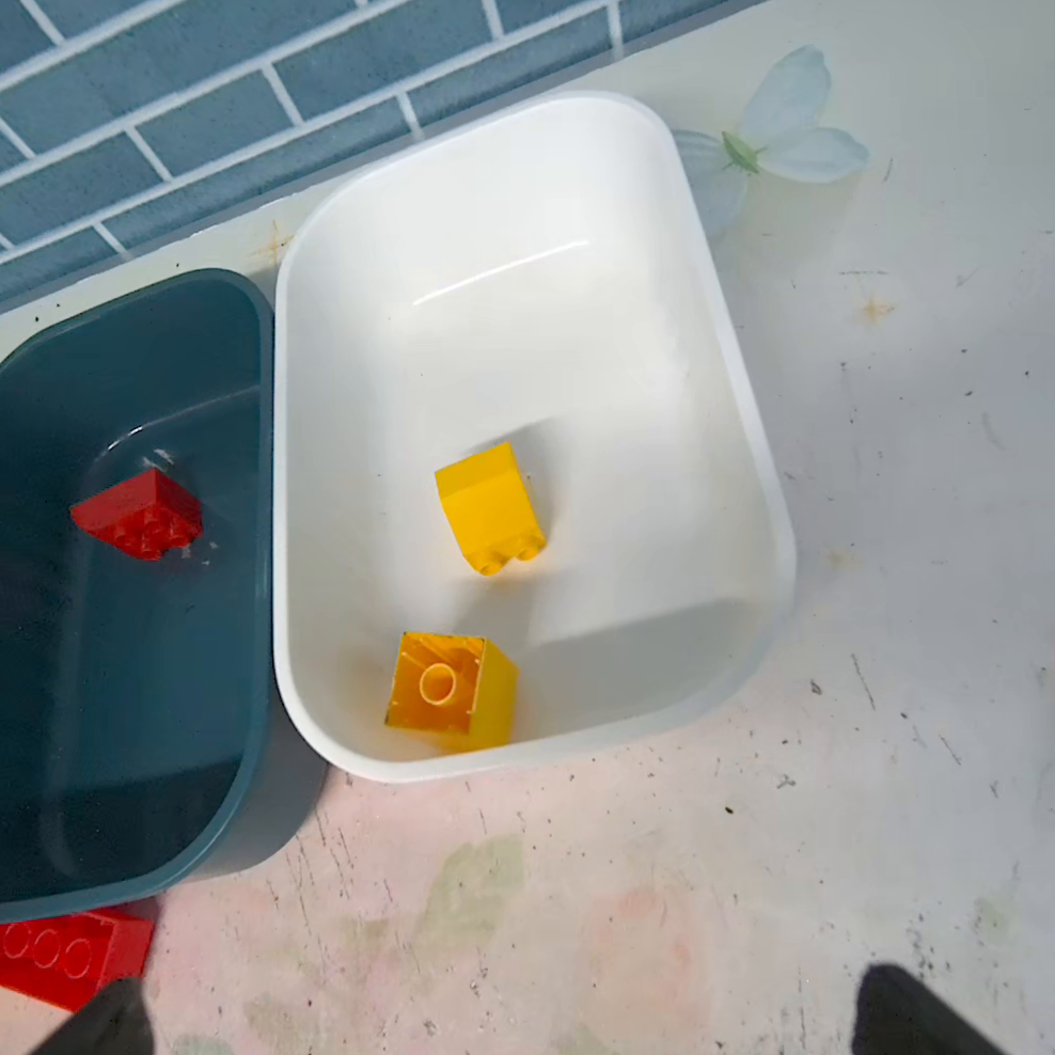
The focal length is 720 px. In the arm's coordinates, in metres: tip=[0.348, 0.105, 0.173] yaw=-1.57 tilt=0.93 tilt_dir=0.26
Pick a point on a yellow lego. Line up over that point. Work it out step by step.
Yellow lego: at (487, 502)
Going straight down, the gripper lands at: (649, 962)
Error right in the image ≈ -0.041 m
Error up in the image ≈ 0.149 m
Image right, in the arm's axes = (cos(yaw), sin(yaw)) = (cos(-1.57), sin(-1.57)) = (0.001, -1.000)
Image up, in the arm's axes = (-sin(yaw), cos(yaw)) = (1.000, 0.001)
Move = error right · image right + error up · image up = -0.041 · (0.001, -1.000) + 0.149 · (1.000, 0.001) = (0.149, 0.041) m
Target = tip + move = (0.348, 0.105) + (0.149, 0.041) = (0.497, 0.146) m
Distance to move = √(0.149² + 0.041²) = 0.155 m
Lined up to begin with (within 0.02 m)? 0.155 ≥ 0.02, so no
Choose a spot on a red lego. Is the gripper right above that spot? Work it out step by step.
Red lego: at (145, 516)
Going straight down, the gripper lands at: (649, 962)
Error right in the image ≈ -0.205 m
Error up in the image ≈ 0.172 m
Image right, in the arm's axes = (cos(yaw), sin(yaw)) = (cos(-1.57), sin(-1.57)) = (0.001, -1.000)
Image up, in the arm's axes = (-sin(yaw), cos(yaw)) = (1.000, 0.001)
Move = error right · image right + error up · image up = -0.205 · (0.001, -1.000) + 0.172 · (1.000, 0.001) = (0.172, 0.205) m
Target = tip + move = (0.348, 0.105) + (0.172, 0.205) = (0.520, 0.310) m
Distance to move = √(0.172² + 0.205²) = 0.268 m
Lined up (within 0.02 m)? 0.268 ≥ 0.02, so no
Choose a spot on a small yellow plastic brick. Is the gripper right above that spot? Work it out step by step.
Small yellow plastic brick: at (451, 680)
Going straight down, the gripper lands at: (649, 962)
Error right in the image ≈ -0.053 m
Error up in the image ≈ 0.082 m
Image right, in the arm's axes = (cos(yaw), sin(yaw)) = (cos(-1.57), sin(-1.57)) = (0.001, -1.000)
Image up, in the arm's axes = (-sin(yaw), cos(yaw)) = (1.000, 0.001)
Move = error right · image right + error up · image up = -0.053 · (0.001, -1.000) + 0.082 · (1.000, 0.001) = (0.082, 0.053) m
Target = tip + move = (0.348, 0.105) + (0.082, 0.053) = (0.430, 0.158) m
Distance to move = √(0.082² + 0.053²) = 0.098 m
Lined up (within 0.02 m)? 0.098 ≥ 0.02, so no
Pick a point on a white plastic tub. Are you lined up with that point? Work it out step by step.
White plastic tub: at (501, 297)
Going straight down, the gripper lands at: (649, 962)
Error right in the image ≈ -0.041 m
Error up in the image ≈ 0.267 m
Image right, in the arm's axes = (cos(yaw), sin(yaw)) = (cos(-1.57), sin(-1.57)) = (0.001, -1.000)
Image up, in the arm's axes = (-sin(yaw), cos(yaw)) = (1.000, 0.001)
Move = error right · image right + error up · image up = -0.041 · (0.001, -1.000) + 0.267 · (1.000, 0.001) = (0.267, 0.041) m
Target = tip + move = (0.348, 0.105) + (0.267, 0.041) = (0.615, 0.146) m
Distance to move = √(0.267² + 0.041²) = 0.270 m
Lined up (within 0.02 m)? 0.270 ≥ 0.02, so no
